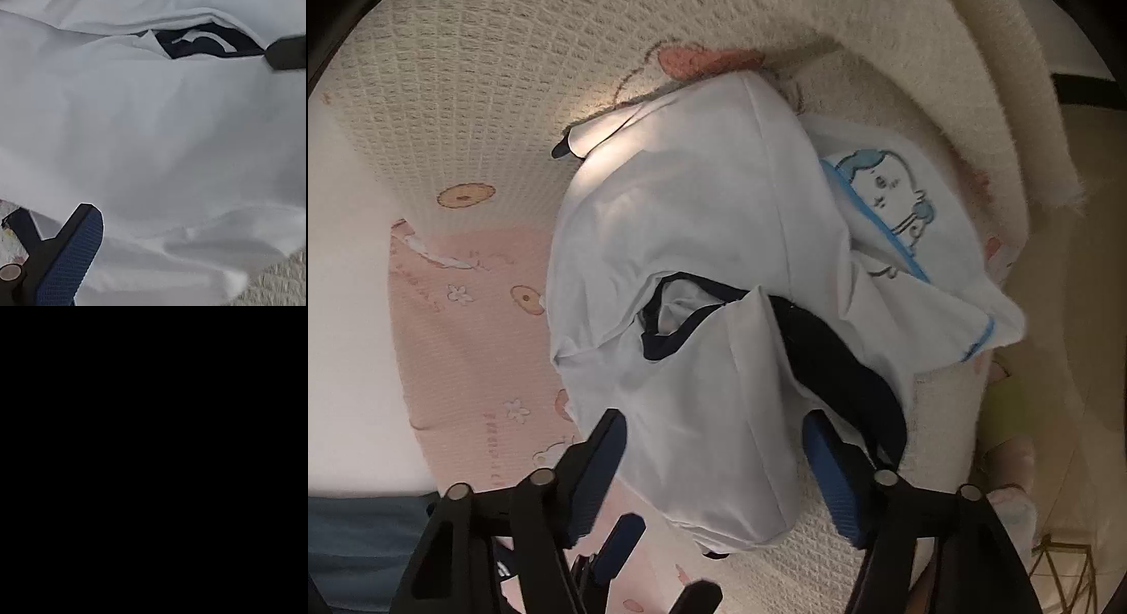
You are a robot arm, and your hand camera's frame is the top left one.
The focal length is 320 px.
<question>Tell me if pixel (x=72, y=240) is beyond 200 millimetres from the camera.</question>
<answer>No</answer>
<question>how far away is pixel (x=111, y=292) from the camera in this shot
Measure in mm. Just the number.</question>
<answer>187</answer>
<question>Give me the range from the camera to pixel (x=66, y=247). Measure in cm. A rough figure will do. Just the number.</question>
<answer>9</answer>
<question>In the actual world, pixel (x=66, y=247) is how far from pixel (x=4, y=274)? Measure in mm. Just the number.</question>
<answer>22</answer>
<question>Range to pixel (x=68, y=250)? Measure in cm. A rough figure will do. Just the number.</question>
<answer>9</answer>
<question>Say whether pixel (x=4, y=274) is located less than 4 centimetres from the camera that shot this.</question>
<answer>No</answer>
